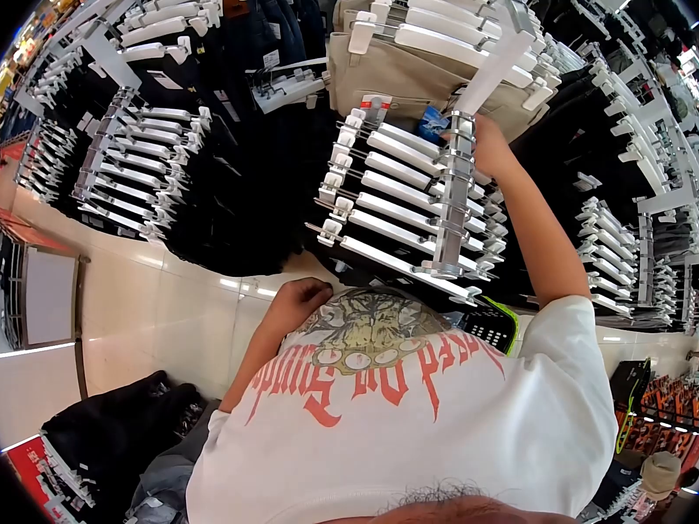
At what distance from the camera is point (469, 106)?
256mm

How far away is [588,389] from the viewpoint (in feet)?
0.484

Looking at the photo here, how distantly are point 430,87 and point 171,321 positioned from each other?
1.814m

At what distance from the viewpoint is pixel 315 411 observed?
0.637 feet

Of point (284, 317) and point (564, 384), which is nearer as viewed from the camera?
point (564, 384)

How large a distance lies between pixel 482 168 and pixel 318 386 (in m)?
0.366

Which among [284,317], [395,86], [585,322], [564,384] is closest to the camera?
[564,384]

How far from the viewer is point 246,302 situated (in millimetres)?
1450

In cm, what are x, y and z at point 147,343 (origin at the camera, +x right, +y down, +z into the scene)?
(-154.6, 62.6, 153.9)

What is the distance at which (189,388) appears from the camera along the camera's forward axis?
136.8 centimetres

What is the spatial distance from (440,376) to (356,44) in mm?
369

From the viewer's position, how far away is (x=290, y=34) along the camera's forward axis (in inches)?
17.54

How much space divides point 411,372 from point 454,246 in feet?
0.420

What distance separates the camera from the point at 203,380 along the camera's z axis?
1.386 meters

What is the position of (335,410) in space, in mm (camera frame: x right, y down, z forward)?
(-12, 119, 190)

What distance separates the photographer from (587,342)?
0.207 m

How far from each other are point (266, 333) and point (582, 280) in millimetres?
500

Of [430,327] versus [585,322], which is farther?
[430,327]

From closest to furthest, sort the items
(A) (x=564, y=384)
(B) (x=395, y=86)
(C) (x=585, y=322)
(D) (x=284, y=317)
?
(A) (x=564, y=384) → (C) (x=585, y=322) → (B) (x=395, y=86) → (D) (x=284, y=317)

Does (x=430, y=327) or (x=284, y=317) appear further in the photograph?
(x=284, y=317)

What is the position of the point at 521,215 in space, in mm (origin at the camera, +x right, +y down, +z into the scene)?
(254, -68, 331)

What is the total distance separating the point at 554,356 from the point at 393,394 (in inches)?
6.80

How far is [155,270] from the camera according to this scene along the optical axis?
4.837 feet
